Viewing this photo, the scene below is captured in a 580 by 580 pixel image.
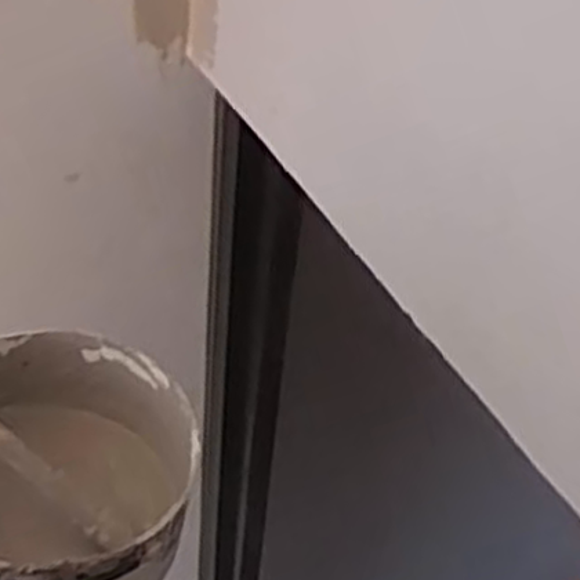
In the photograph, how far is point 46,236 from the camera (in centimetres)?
83.6

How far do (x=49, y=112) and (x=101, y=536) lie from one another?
35.3 cm

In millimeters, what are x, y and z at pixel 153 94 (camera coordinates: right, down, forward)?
(-109, -157, 793)

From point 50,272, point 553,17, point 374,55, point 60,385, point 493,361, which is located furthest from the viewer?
point 50,272

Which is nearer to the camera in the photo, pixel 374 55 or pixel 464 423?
pixel 374 55

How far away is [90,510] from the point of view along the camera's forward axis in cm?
59.1

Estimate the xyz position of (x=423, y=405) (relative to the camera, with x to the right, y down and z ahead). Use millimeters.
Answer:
(112, 97, 836)

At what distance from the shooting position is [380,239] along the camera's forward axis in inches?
23.28

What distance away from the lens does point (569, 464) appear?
0.48 m

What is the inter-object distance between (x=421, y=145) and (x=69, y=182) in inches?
14.61

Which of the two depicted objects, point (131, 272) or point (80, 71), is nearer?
point (80, 71)

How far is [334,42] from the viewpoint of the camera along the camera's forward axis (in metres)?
0.62

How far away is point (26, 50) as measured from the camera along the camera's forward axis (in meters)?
0.74

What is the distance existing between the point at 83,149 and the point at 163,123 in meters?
0.07

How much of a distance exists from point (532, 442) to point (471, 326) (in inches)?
2.66

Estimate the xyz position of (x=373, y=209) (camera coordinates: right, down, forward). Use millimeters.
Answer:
(50, -48, 594)

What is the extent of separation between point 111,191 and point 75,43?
0.13m

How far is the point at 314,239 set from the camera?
2.832 feet

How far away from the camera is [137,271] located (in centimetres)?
89.5

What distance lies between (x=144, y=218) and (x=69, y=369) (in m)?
0.23

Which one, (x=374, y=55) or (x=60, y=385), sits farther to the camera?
(x=60, y=385)

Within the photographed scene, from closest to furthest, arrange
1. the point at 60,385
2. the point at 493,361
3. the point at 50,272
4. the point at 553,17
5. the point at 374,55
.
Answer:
the point at 553,17, the point at 493,361, the point at 374,55, the point at 60,385, the point at 50,272

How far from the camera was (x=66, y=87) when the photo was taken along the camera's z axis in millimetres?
768
